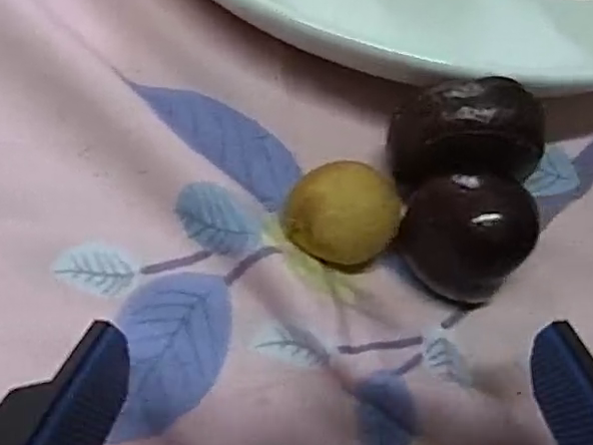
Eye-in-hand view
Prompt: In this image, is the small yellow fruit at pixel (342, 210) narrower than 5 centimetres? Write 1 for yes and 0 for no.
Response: 1

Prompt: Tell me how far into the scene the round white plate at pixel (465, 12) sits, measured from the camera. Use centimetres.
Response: Around 21.3 centimetres

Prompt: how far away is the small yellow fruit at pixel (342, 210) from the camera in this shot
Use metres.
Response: Around 0.146 metres

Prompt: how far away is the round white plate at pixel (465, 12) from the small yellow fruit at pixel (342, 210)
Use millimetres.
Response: Around 104 millimetres

